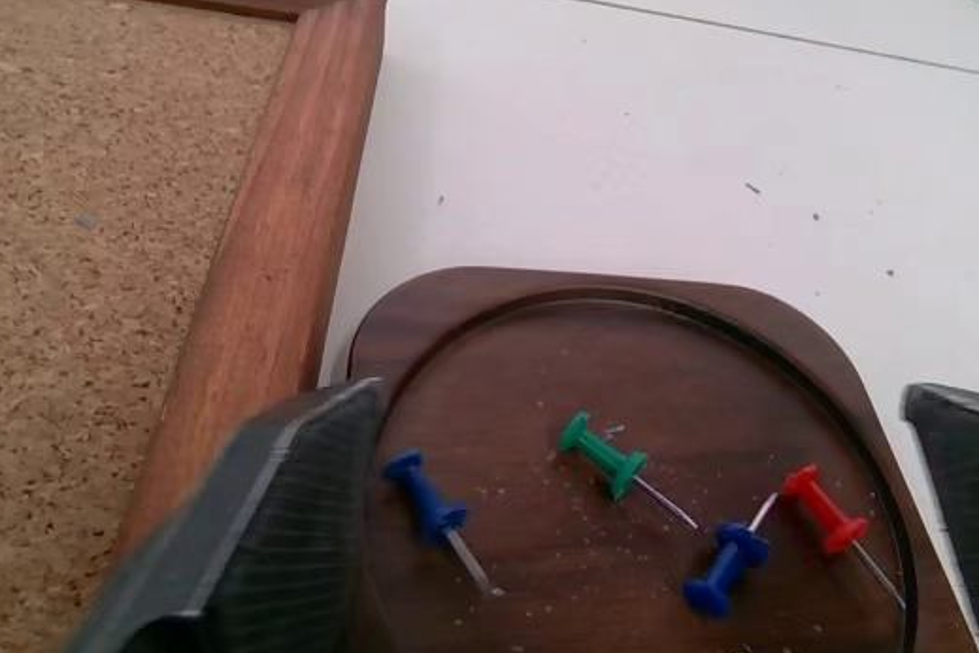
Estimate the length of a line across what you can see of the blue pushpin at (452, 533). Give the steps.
Physical size ≈ 2.4 cm
Opposite edges: (393, 459), (500, 593)
Size in pixels = √((500 − 393)² + (593 − 459)²) = 171 px
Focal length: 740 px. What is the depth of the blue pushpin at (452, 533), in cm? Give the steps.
Depth = focal length × physical size ÷ size in pixels = 740 × 2.4 ÷ 171 = 10.4 cm
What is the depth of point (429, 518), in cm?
10.4
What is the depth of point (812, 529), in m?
0.125
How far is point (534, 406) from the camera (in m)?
0.123
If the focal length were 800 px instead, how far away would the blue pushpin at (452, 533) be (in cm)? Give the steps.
Depth = focal length × physical size ÷ size in pixels = 800 × 2.4 ÷ 171 = 11.2 cm
